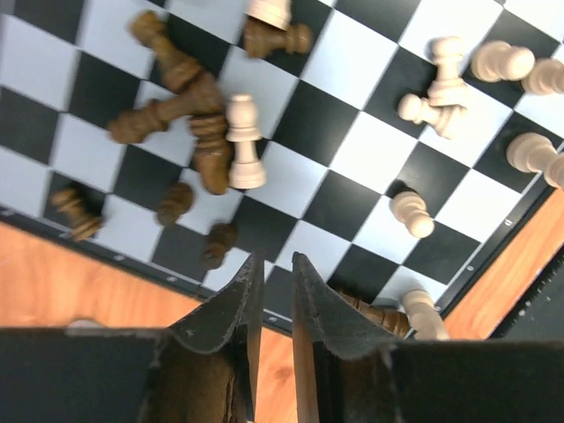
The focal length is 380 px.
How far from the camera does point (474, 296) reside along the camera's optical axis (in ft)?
0.789

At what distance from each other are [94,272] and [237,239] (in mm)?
103

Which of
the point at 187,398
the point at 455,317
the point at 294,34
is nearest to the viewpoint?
the point at 187,398

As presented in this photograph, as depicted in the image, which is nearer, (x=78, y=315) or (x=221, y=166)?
(x=221, y=166)

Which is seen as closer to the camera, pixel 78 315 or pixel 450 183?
pixel 450 183

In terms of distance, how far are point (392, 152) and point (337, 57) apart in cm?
5.2

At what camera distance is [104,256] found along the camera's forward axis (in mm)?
216

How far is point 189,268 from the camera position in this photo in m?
0.218

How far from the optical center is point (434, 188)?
0.193 meters

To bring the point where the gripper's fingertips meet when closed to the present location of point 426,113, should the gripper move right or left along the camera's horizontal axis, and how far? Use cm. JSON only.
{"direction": "right", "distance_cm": 6.5}

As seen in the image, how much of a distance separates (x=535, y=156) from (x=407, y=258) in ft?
0.259

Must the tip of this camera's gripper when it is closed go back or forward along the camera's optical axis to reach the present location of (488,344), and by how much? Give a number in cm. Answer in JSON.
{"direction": "back", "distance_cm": 11.5}

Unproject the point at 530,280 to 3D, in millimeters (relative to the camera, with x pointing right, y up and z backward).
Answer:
(155, -43, -235)

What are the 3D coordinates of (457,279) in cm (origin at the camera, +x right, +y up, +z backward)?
(10.0, -3.9, -21.6)

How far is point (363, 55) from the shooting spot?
0.169 m

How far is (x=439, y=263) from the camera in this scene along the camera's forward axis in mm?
211

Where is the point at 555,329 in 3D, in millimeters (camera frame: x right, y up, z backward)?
(182, -78, -250)

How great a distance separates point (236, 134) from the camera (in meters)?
0.172

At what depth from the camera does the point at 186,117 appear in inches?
7.16

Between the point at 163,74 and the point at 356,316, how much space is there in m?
0.130

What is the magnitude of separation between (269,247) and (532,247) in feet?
0.515

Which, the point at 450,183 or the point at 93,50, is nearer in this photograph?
the point at 93,50

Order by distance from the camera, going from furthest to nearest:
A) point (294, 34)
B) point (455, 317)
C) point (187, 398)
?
point (455, 317)
point (294, 34)
point (187, 398)

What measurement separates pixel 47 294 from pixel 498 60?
0.285 m

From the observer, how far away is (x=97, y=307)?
0.252m

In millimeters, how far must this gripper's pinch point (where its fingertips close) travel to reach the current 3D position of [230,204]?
62

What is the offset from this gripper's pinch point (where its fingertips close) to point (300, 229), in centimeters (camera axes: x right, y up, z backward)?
(1.1, 0.9, -5.6)
